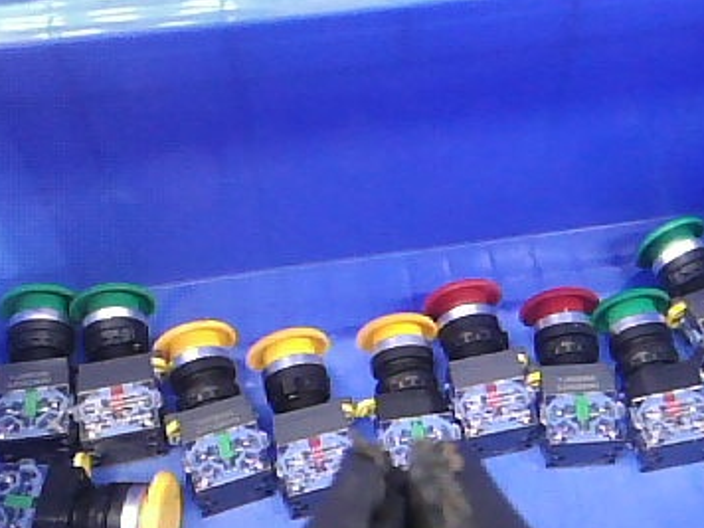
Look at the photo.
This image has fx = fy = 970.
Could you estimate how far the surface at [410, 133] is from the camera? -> The distance from the camera to the surface at [410, 133] is 430 mm.
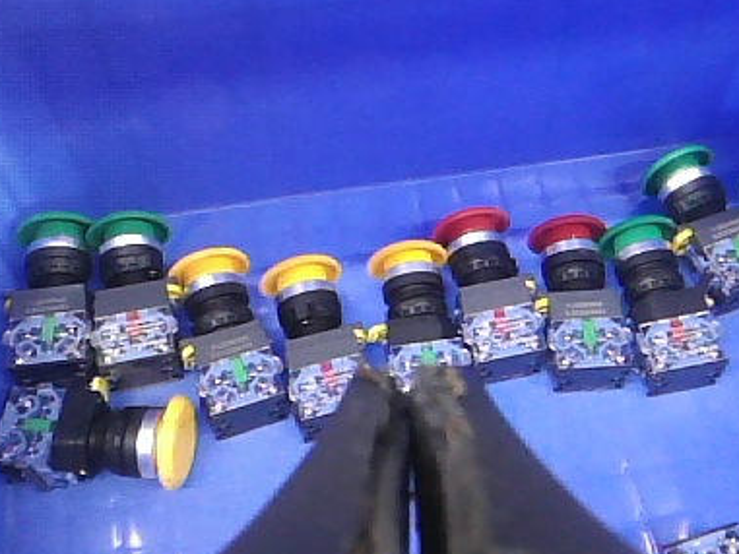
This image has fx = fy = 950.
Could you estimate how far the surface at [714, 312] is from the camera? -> The distance from the camera to the surface at [714, 312] is 445 mm.
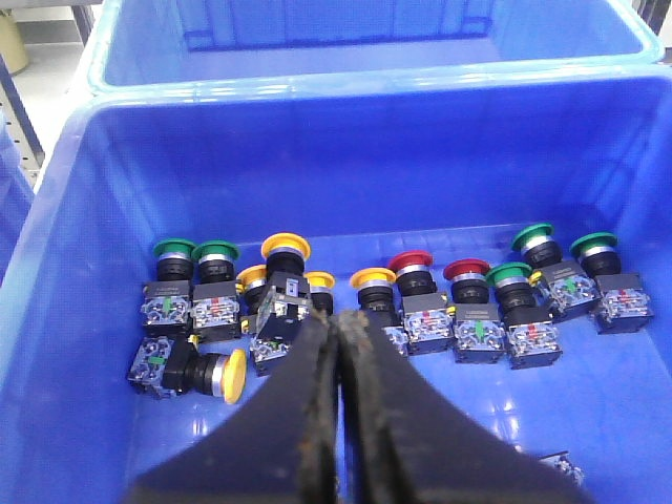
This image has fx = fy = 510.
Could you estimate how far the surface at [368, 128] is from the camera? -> The distance from the camera to the surface at [368, 128] is 373 mm.
